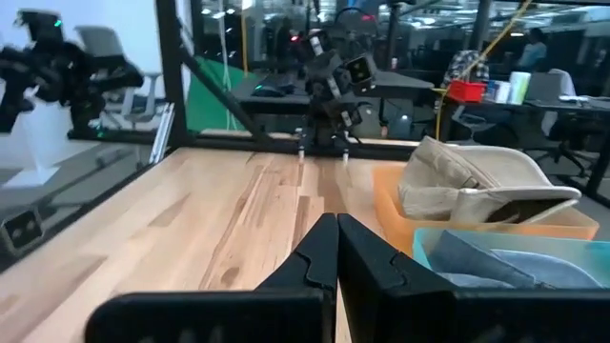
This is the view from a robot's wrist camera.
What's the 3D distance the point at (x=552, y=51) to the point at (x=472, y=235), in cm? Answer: 461.3 centimetres
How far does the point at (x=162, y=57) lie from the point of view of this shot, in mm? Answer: 704 millimetres
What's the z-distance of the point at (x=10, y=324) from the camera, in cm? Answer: 28.0 centimetres
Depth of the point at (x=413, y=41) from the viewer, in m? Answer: 3.744 metres
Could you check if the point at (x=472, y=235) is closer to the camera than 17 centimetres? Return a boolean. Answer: false
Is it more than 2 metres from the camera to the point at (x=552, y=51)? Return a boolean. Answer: true
